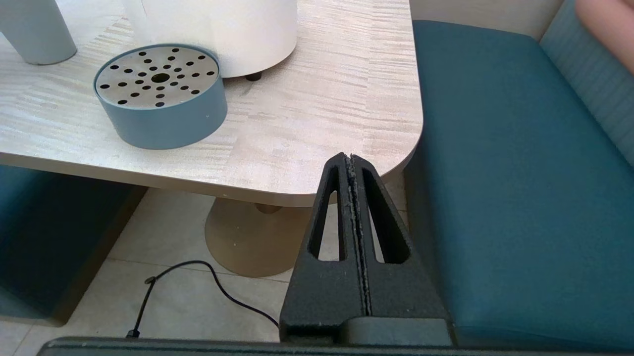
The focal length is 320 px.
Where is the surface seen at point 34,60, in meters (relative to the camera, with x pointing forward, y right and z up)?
(0.393, -0.347, 0.148)

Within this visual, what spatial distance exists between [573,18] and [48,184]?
156.7cm

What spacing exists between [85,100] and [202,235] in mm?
743

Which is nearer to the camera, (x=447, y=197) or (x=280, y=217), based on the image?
(x=447, y=197)

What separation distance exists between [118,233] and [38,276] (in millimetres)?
274

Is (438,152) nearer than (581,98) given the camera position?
Yes

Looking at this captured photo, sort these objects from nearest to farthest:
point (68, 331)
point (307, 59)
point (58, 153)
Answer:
point (58, 153) → point (307, 59) → point (68, 331)

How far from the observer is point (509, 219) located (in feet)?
2.043

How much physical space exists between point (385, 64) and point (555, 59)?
3.436 ft

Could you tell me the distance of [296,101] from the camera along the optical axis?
36.4cm

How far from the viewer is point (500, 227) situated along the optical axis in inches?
24.03

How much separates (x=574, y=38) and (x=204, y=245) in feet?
4.460

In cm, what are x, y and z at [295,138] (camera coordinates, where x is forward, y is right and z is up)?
(32.3, -2.1, 4.2)

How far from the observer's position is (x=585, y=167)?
0.720 meters

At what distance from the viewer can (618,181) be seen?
697 mm

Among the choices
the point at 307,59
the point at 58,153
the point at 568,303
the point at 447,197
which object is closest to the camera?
the point at 58,153

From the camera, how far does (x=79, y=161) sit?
299mm

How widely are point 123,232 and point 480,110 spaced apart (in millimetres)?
1140

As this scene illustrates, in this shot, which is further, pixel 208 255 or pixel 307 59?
pixel 208 255

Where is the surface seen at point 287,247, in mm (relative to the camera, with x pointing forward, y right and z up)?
(1023, -95, -217)

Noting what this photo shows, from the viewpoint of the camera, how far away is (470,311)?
522 mm

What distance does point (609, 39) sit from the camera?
0.866 metres

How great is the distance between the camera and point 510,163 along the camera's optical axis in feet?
2.369
